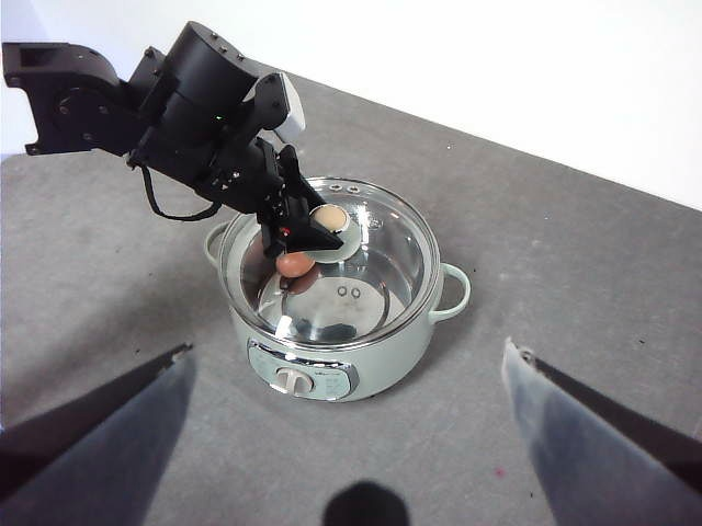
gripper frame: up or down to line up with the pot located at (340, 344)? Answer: down
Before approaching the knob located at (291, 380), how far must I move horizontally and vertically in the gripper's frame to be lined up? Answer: left by 6.7 cm / down by 21.7 cm
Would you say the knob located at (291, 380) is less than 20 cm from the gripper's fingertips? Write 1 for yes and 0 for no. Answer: 0
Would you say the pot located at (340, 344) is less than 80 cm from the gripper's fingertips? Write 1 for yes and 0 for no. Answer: 1
